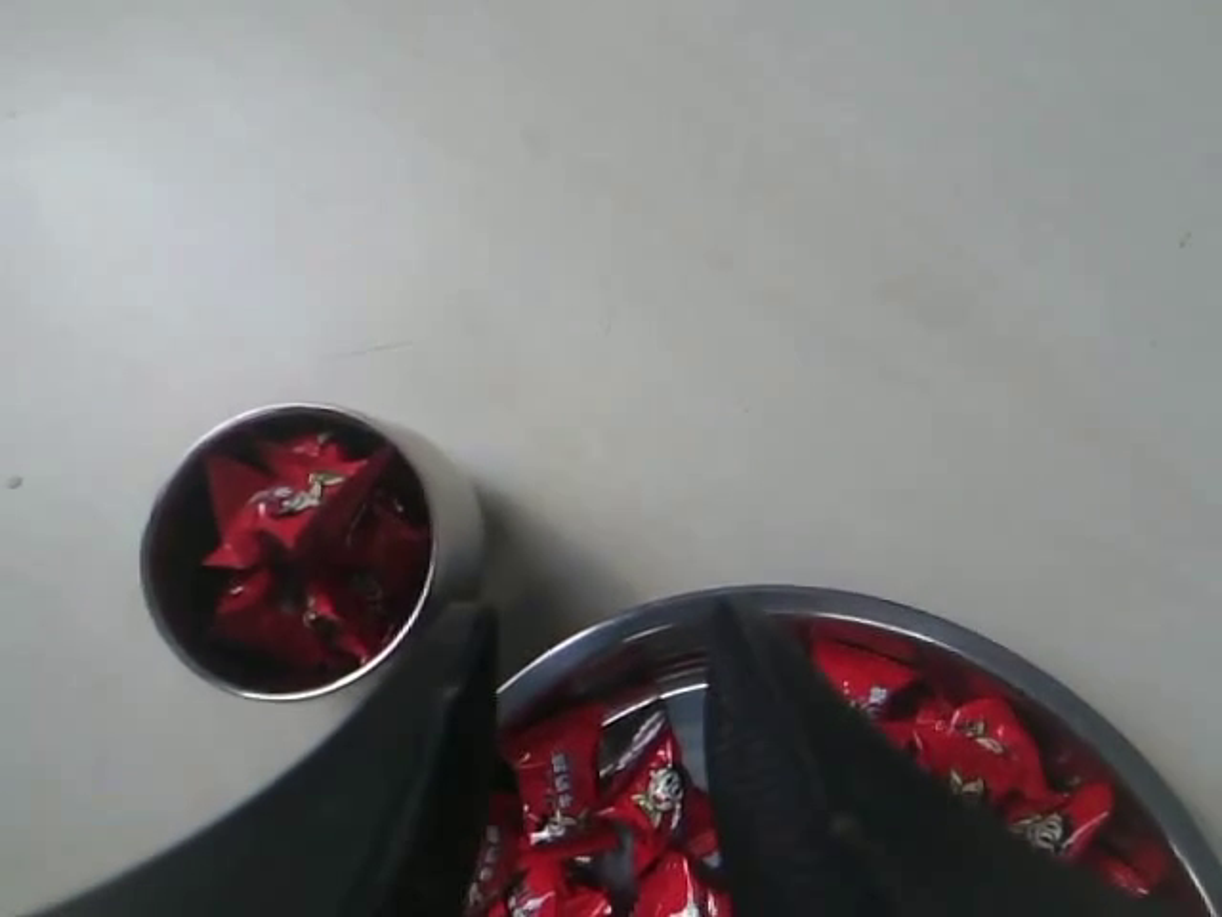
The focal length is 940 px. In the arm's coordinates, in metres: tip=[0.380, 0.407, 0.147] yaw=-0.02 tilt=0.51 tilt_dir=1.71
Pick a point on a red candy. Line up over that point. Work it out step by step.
Red candy: at (863, 677)
Where the gripper would land: (638, 610)
Gap right in the image ≈ 0.061 m
Gap up in the image ≈ -0.018 m
Image right, in the arm's axes = (cos(yaw), sin(yaw)) = (cos(-0.02), sin(-0.02)) = (1.000, -0.020)
Image up, in the arm's axes = (-sin(yaw), cos(yaw)) = (0.020, 1.000)
Move = gap right × image right + gap up × image up = 0.061 × (1.000, -0.020) + (-0.018) × (0.020, 1.000) = (0.061, -0.019) m
New position = tip + move = (0.380, 0.407) + (0.061, -0.019) = (0.441, 0.388) m
Length of the move = √(0.061² + (-0.019)²) = 0.064 m
Lined up before moving (within 0.02 m)? 0.064 ≥ 0.02, so no
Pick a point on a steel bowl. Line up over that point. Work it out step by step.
Steel bowl: at (634, 660)
Where the gripper would land: (638, 610)
Gap right in the image ≈ -0.001 m
Gap up in the image ≈ -0.014 m
Image right, in the arm's axes = (cos(yaw), sin(yaw)) = (cos(-0.02), sin(-0.02)) = (1.000, -0.020)
Image up, in the arm's axes = (-sin(yaw), cos(yaw)) = (0.020, 1.000)
Move = gap right × image right + gap up × image up = -0.001 × (1.000, -0.020) + (-0.014) × (0.020, 1.000) = (-0.001, -0.014) m
New position = tip + move = (0.380, 0.407) + (-0.001, -0.014) = (0.379, 0.393) m
Length of the move = √((-0.001)² + (-0.014)²) = 0.014 m
Lined up before moving (within 0.02 m)? 0.014 < 0.02, so yes
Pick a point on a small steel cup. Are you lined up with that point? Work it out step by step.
Small steel cup: at (180, 533)
Where the gripper would land: (638, 610)
Gap right in the image ≈ -0.101 m
Gap up in the image ≈ 0.018 m
Image right, in the arm's axes = (cos(yaw), sin(yaw)) = (cos(-0.02), sin(-0.02)) = (1.000, -0.020)
Image up, in the arm's axes = (-sin(yaw), cos(yaw)) = (0.020, 1.000)
Move = gap right × image right + gap up × image up = -0.101 × (1.000, -0.020) + 0.018 × (0.020, 1.000) = (-0.101, 0.020) m
New position = tip + move = (0.380, 0.407) + (-0.101, 0.020) = (0.279, 0.427) m
Length of the move = √((-0.101)² + 0.020²) = 0.103 m
Lined up (within 0.02 m)? 0.103 ≥ 0.02, so no
